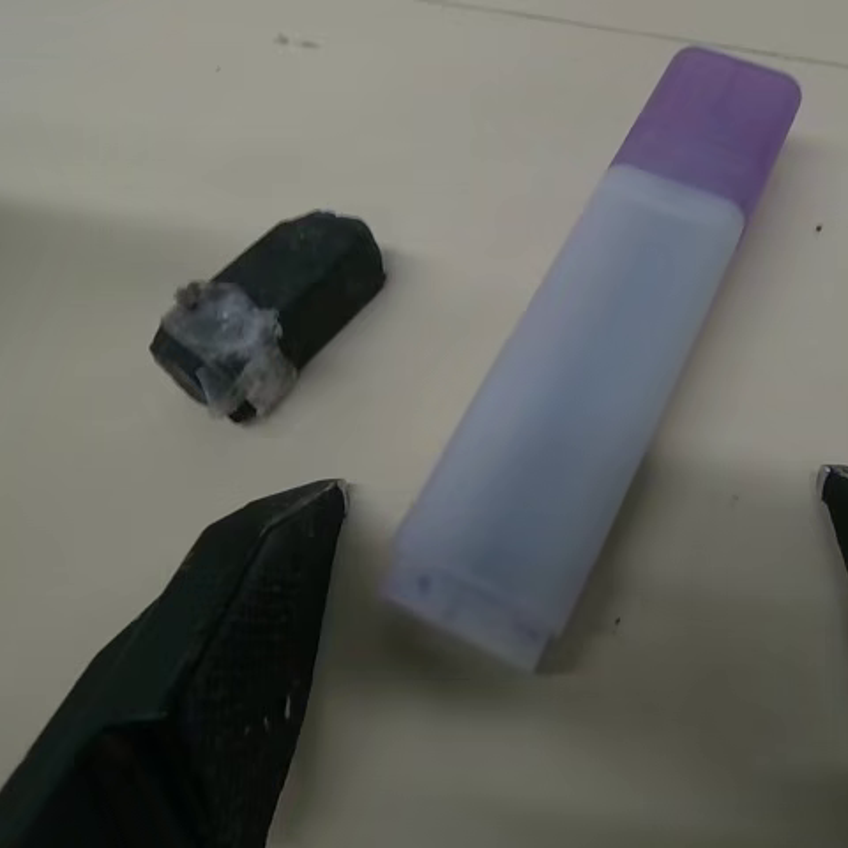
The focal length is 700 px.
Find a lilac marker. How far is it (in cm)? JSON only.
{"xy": [571, 398], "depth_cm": 9.6}
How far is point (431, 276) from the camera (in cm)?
12.9
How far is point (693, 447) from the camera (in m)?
0.114
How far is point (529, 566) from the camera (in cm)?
8.6
